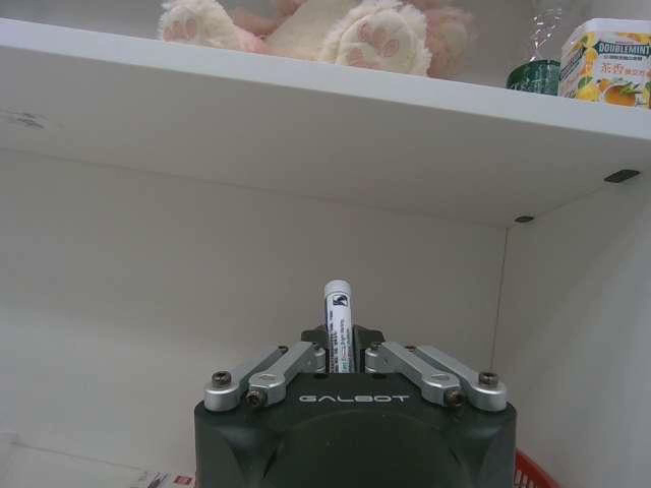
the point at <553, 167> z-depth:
0.267 m
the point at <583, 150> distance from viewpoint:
0.237 m
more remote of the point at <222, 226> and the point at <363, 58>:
the point at <222, 226>
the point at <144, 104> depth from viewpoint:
0.282 m
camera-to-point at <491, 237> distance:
0.445 m
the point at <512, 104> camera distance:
0.217 m
